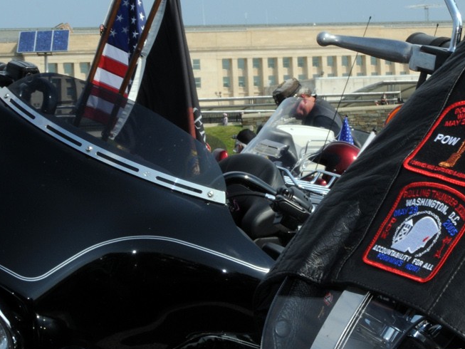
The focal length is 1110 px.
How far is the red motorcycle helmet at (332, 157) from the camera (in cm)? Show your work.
Opposite edges: (347, 142), (326, 171)
Actual size ≈ 17.2 cm
Size in pixels = √((347 - 326)² + (171 - 142)²) = 36 px
Distance = focal length × actual size / size in pixels = 1110 × 17.2 / 36 = 530.3 cm
